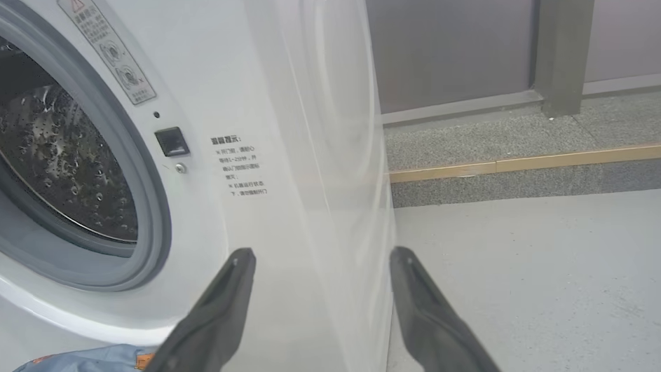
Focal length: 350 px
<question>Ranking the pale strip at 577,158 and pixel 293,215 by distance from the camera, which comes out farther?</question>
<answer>pale strip at 577,158</answer>
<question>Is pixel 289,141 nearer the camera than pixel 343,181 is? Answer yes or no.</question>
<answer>Yes.</answer>
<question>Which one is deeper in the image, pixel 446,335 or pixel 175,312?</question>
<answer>pixel 175,312</answer>
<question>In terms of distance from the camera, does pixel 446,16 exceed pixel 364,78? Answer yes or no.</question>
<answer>Yes.</answer>
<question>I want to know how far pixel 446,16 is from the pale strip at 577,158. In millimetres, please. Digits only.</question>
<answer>552</answer>
